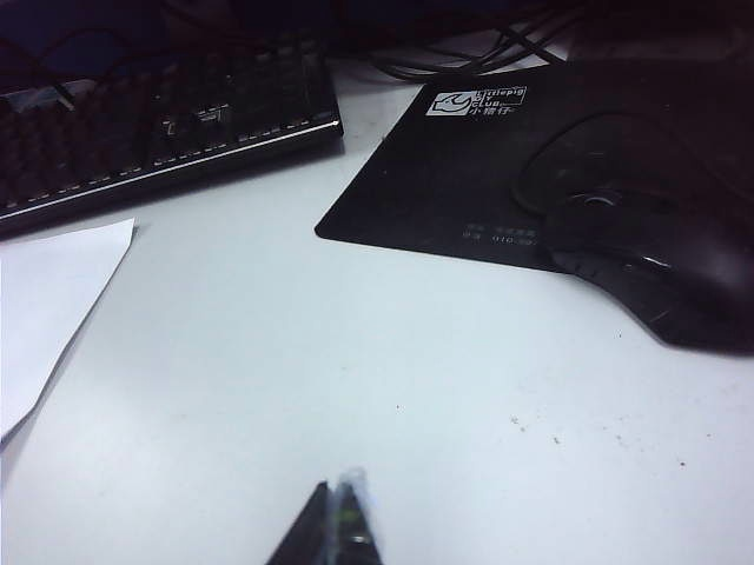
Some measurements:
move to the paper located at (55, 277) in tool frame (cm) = 20.9 to the left, then 9.9 down, then 23.4 forward
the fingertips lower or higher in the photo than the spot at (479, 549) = higher
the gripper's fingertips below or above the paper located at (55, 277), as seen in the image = below
